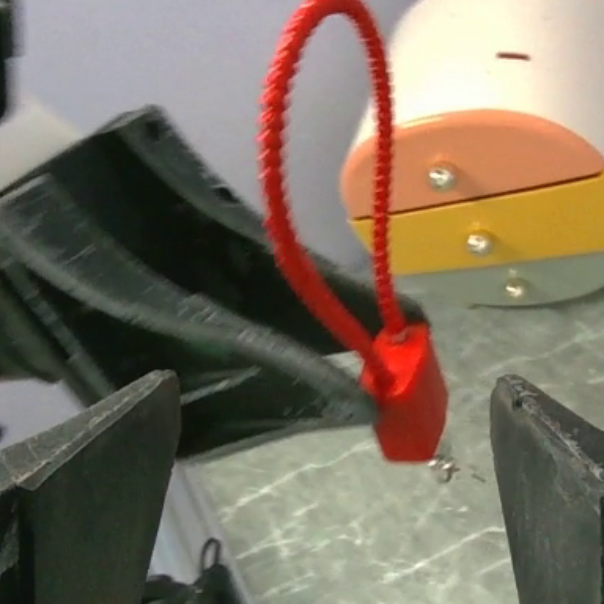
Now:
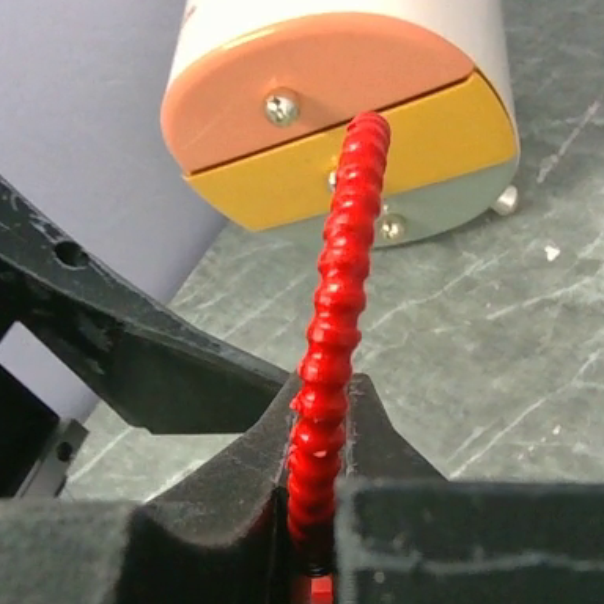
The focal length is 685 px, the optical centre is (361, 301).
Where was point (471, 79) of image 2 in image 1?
[603, 175]
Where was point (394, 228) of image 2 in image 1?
[517, 291]
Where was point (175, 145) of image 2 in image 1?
[346, 195]
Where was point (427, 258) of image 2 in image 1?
[542, 322]
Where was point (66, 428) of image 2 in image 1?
moved
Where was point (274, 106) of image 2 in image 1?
[436, 175]
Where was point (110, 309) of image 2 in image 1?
moved
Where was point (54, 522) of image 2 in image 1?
on the gripper
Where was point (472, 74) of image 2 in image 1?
out of view
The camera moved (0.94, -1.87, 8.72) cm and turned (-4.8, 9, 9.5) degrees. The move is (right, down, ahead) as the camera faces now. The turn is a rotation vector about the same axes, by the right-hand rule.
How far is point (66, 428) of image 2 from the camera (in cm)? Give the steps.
Same point in image 1: it moved, so can't triangulate
Depth by eye ≈ 21.0 cm
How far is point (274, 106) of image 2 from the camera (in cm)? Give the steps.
Same point in image 1: (436, 175)
Lens distortion: small
Without the rotation = (436, 175) rotated by (4.8, -9, -9.5) degrees = (302, 113)
Parallax in x = 302 − 274 = 28 px
Pixels from centre = 302 − 361 = -59 px
Depth = (focal length × move right − pixels from centre × move ahead) / parallax = (685 × 0.94 − (-59) × 8.72) / 28 = (643.9 − (-514.48)) / 28 = 1158.38 / 28 = 41.4 cm
